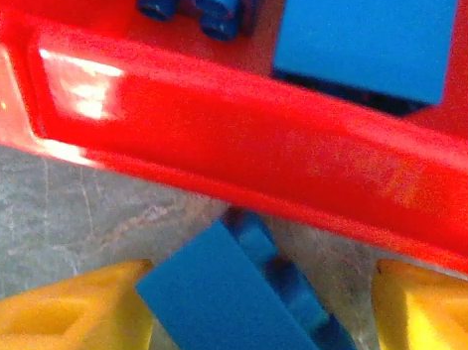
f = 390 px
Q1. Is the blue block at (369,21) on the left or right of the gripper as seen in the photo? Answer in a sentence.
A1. Horizontally, the blue block at (369,21) is offset from the gripper to the right.

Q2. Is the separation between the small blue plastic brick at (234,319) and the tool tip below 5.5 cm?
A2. yes

